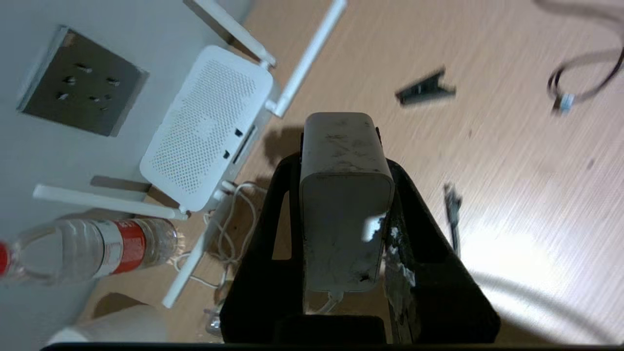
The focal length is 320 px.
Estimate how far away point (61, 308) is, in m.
0.446
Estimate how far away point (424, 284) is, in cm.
7.3
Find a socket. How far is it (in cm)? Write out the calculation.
Location: (85, 86)
Endpoints: (65, 124), (105, 48)
Apparent size = √((105 - 65)² + (124 - 48)²) = 86 px
Actual size ≈ 8.7 cm
Distance from the camera = focal length · actual size / apparent size = 320 · 8.7 / 86 = 32.4 cm
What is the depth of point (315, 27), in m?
0.420
